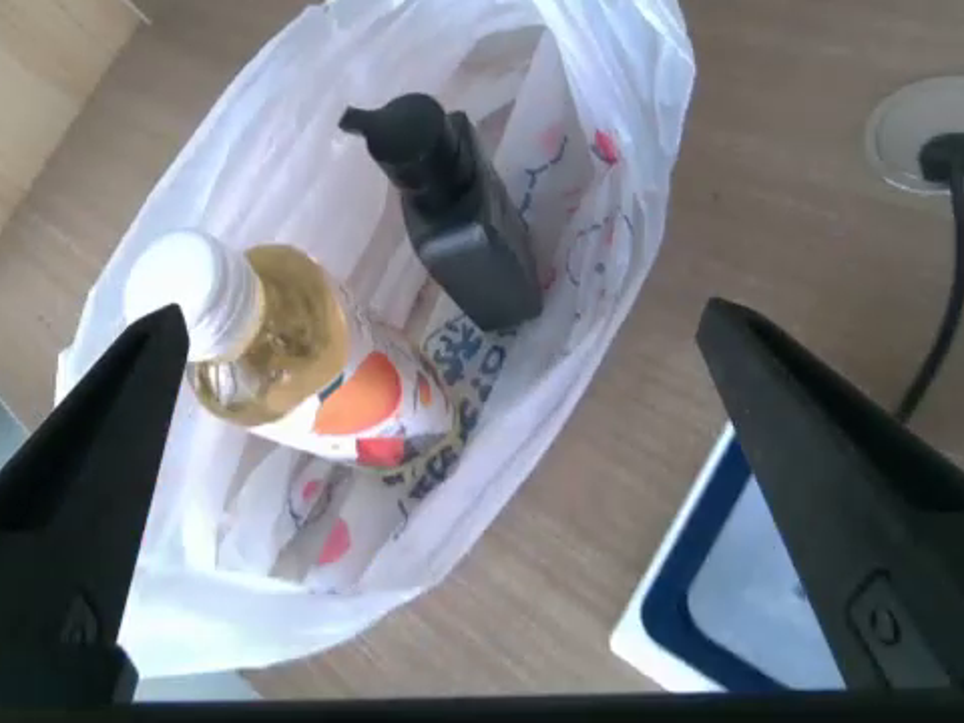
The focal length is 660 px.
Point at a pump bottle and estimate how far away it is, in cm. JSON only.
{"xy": [446, 211], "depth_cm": 26.3}
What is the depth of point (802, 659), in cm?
20.4
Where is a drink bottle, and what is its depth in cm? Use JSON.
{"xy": [288, 362], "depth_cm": 22.0}
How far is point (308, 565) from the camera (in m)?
0.335
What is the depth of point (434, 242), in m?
0.266
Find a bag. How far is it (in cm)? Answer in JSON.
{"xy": [227, 583], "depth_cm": 30.4}
